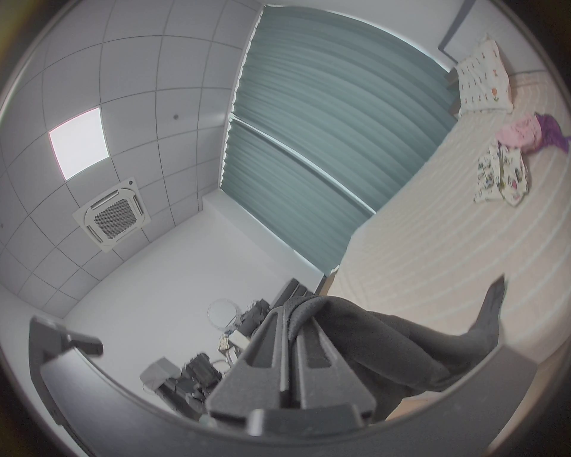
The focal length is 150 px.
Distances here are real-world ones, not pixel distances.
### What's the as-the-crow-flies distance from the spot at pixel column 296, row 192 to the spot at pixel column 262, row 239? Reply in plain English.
Roughly 3.7 feet in a straight line.

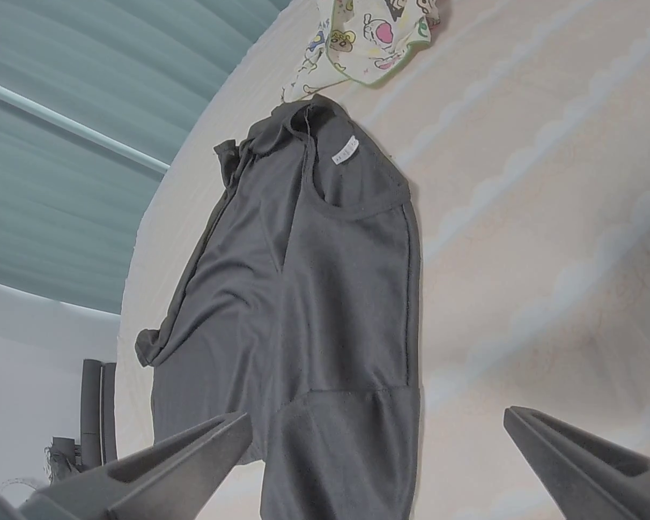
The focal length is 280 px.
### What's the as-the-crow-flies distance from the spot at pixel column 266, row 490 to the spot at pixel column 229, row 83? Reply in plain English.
Roughly 3.9 feet in a straight line.

